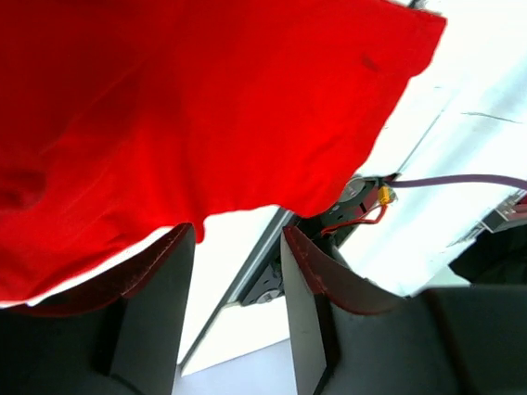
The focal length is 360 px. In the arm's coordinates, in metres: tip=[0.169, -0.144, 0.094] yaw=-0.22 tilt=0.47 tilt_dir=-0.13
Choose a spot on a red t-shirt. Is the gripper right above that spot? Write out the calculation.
Red t-shirt: pixel (144, 94)
Going straight down, the gripper lands at: (177, 128)
Error right in the picture ≈ -0.013 m
Error up in the picture ≈ 0.026 m
Picture right, in the arm's axes = (cos(yaw), sin(yaw)) = (cos(-0.22), sin(-0.22)) = (0.976, -0.218)
Picture up, in the arm's axes = (-sin(yaw), cos(yaw)) = (0.218, 0.976)
Move = error right · picture right + error up · picture up = -0.013 · (0.976, -0.218) + 0.026 · (0.218, 0.976) = (-0.007, 0.028) m
New position = tip + move = (0.169, -0.144) + (-0.007, 0.028) = (0.162, -0.116) m
Distance to move = √((-0.007)² + 0.028²) = 0.029 m
Lined up (within 0.02 m)? 0.029 ≥ 0.02, so no
